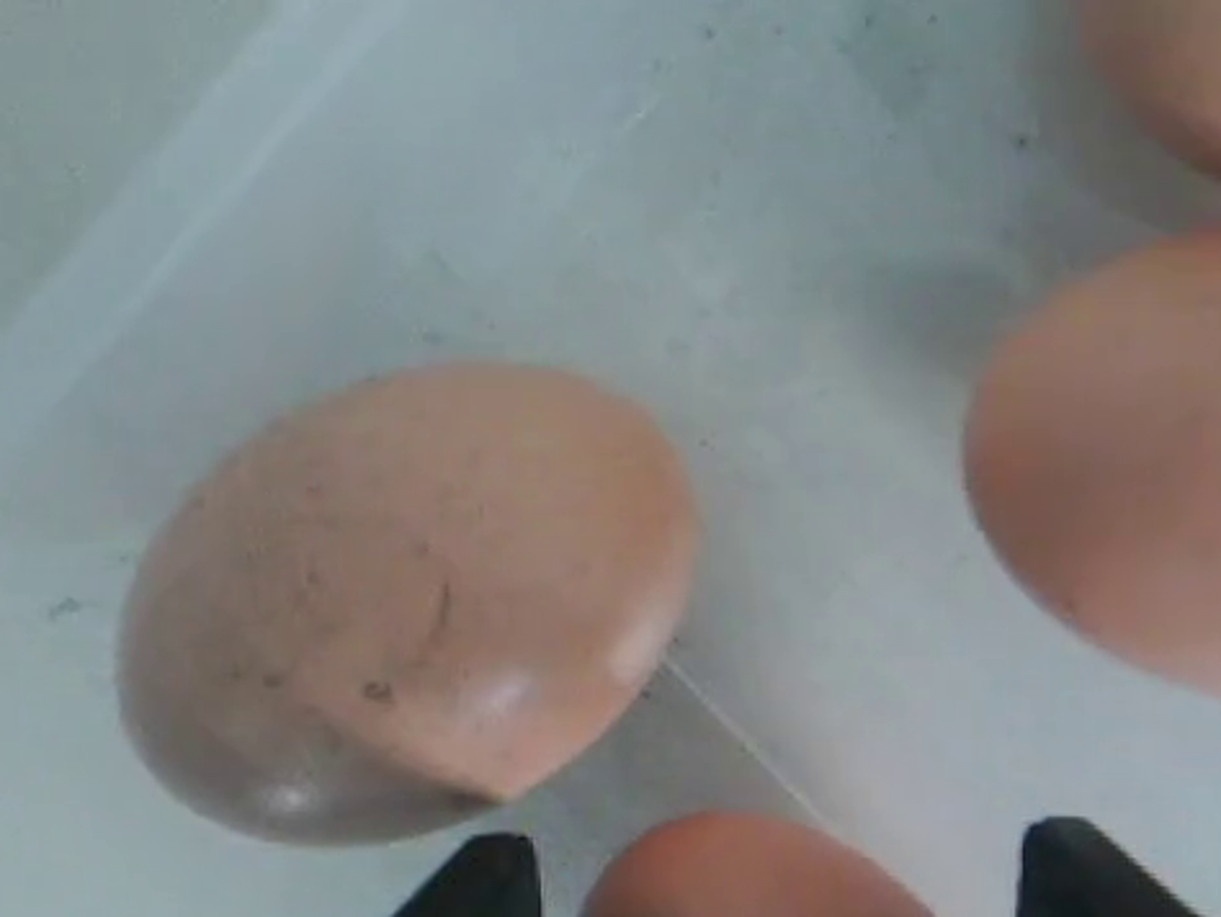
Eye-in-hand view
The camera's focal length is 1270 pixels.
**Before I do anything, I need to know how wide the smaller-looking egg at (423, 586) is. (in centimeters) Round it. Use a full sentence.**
The smaller-looking egg at (423, 586) has a width of 6 centimeters.

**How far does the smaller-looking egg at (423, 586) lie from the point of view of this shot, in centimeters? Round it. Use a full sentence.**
The distance between the lens and the smaller-looking egg at (423, 586) is 11 centimeters.

